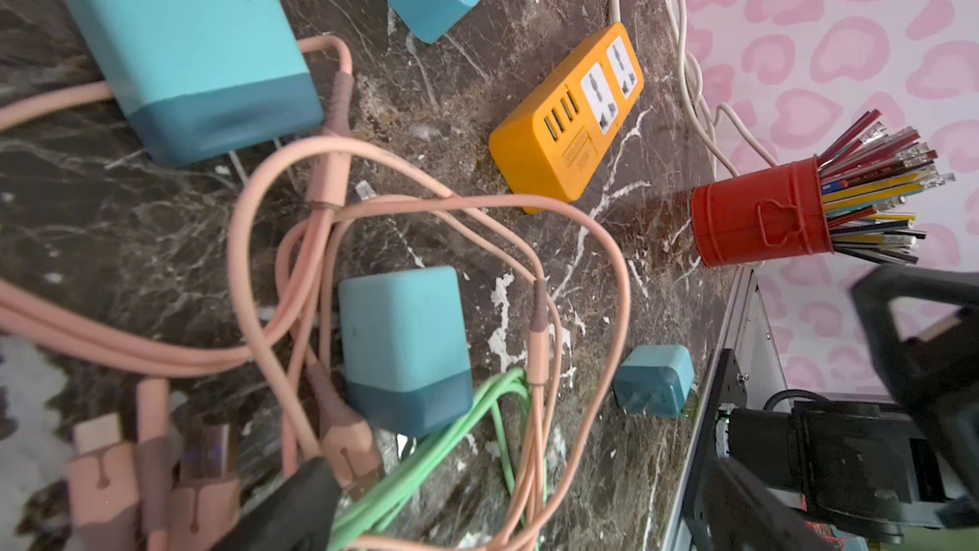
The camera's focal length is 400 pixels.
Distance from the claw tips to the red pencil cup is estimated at 15.5 inches.
